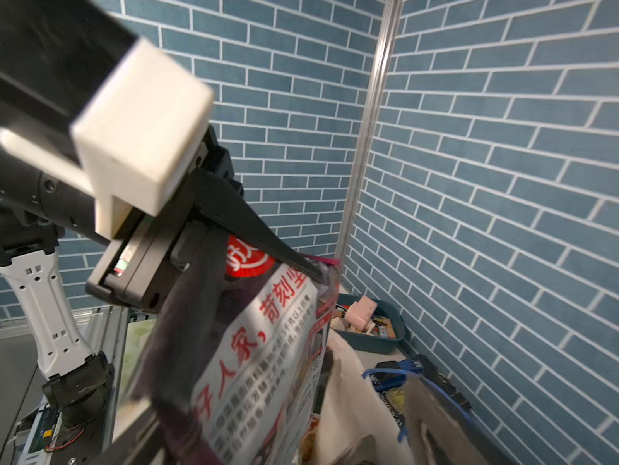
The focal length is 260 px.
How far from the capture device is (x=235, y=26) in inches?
23.07

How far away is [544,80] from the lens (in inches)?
19.54

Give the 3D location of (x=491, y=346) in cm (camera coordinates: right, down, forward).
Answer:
(39.2, 23.1, 59.1)

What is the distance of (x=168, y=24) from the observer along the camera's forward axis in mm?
527

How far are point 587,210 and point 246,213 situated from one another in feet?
1.899

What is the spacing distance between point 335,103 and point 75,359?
2.670 feet

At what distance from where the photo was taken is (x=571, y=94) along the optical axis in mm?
468

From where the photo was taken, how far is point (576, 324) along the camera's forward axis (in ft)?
1.557

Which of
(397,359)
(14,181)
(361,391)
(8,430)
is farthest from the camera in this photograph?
(397,359)

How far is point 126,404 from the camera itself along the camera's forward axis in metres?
0.065

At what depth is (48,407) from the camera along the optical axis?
463mm

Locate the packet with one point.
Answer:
(256,353)

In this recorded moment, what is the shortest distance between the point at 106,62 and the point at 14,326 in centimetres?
91.0

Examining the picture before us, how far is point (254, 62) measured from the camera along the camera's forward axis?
2.083ft

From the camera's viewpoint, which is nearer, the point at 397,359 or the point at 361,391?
the point at 361,391

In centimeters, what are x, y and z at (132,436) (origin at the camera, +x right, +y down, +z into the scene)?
(-4.6, 4.9, 6.2)

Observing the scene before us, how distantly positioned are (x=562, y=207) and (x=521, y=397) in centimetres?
35.5

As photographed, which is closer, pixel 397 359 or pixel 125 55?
pixel 125 55
